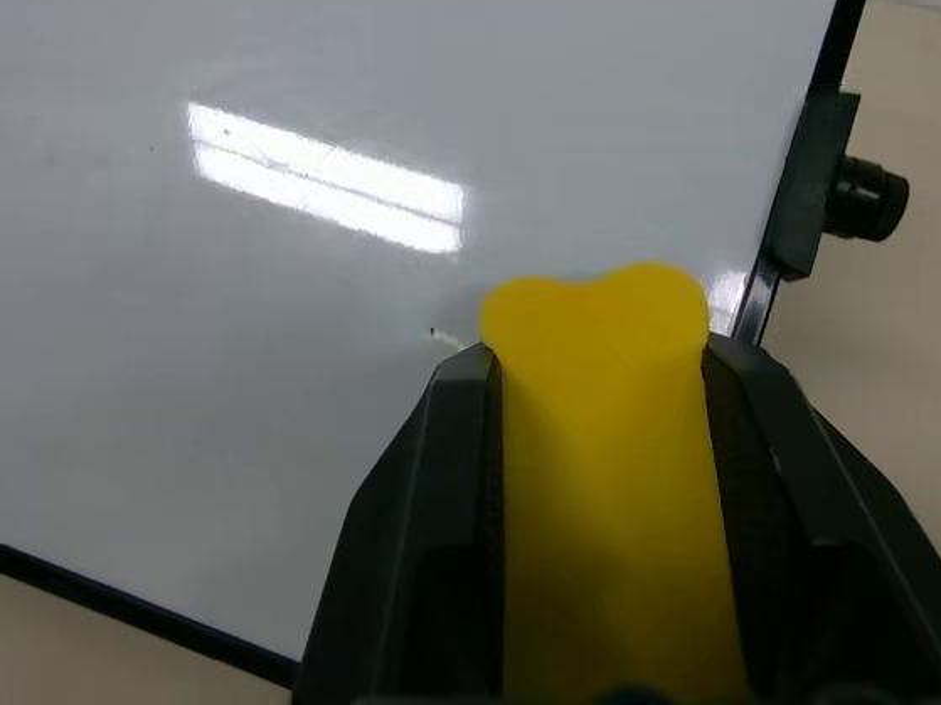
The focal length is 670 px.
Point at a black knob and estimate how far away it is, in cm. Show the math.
Pixel: (867, 199)
Edge pixels: (854, 237), (879, 166)
Apparent size = sqrt((879 - 854)^2 + (237 - 166)^2) = 75 px
Actual size: about 1.4 cm
Depth = focal length * actual size / apparent size = 670 * 1.4 / 75 = 12.5 cm
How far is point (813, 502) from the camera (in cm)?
6.5
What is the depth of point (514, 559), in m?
0.083
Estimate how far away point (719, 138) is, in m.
0.120
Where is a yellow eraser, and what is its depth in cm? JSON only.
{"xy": [605, 455], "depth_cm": 8.9}
